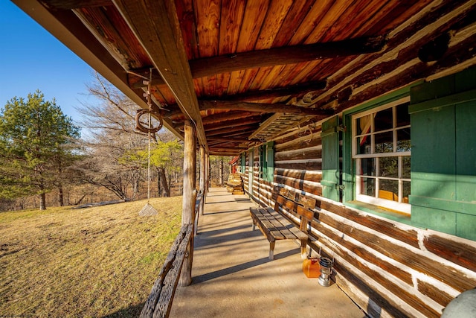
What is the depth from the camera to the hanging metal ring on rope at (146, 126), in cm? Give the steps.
Edge pixels: (134, 121), (163, 121)
Physical size parallel to the image plane: about 31.1 cm
Apparent size = 163 - 134 = 29 px
Focal length: about 180 px
Distance from the camera = focal length * physical size / apparent size = 180 * 31.1 / 29 = 193.0 cm
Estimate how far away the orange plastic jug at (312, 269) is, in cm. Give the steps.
Edge pixels: (311, 257), (311, 278)
Physical size parallel to the image plane: about 34.3 cm
Apparent size = 278 - 257 = 21 px
Distance from the camera = focal length * physical size / apparent size = 180 * 34.3 / 21 = 294.0 cm
